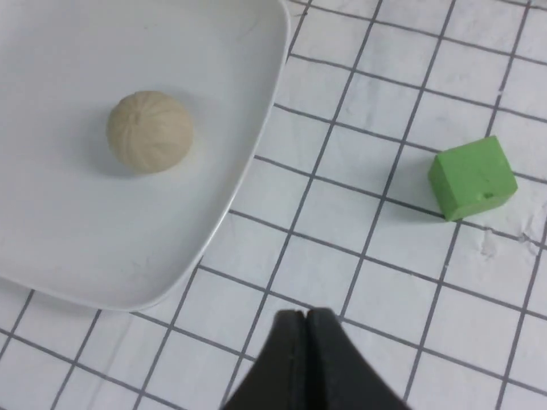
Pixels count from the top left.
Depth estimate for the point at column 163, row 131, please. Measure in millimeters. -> The depth is 310 mm.
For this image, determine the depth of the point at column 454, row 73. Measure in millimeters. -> It's roughly 348 mm from the lens.
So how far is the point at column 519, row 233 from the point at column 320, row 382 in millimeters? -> 263 mm
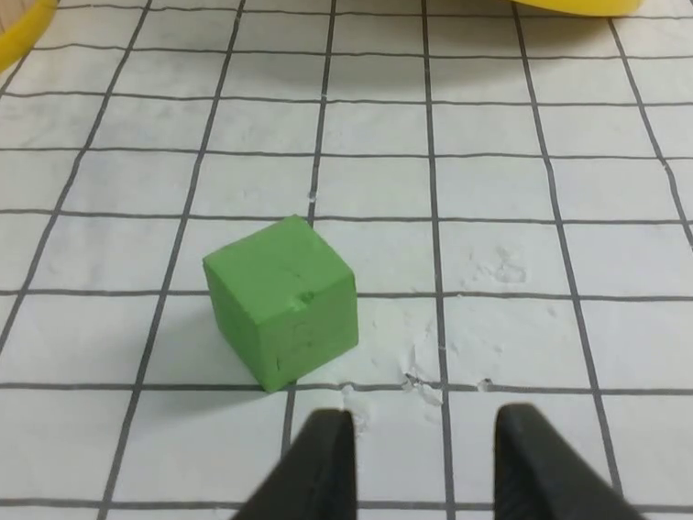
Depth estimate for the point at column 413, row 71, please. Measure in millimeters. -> The depth is 396 mm.
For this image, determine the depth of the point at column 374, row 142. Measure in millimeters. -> It's roughly 356 mm from the lens.
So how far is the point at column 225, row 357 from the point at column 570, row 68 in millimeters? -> 228 mm
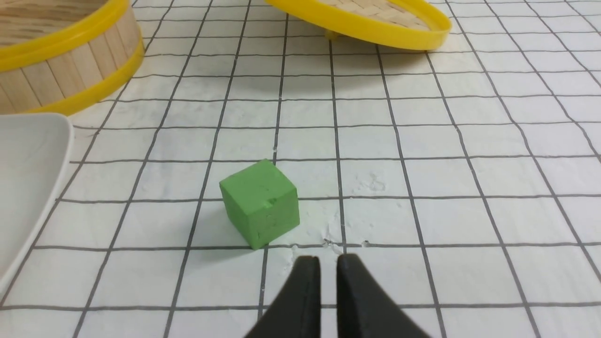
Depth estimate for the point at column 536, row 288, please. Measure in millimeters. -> The depth is 239 mm.
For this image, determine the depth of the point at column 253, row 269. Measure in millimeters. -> It's roughly 251 mm from the lens.
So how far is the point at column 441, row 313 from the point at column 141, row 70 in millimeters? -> 353 mm
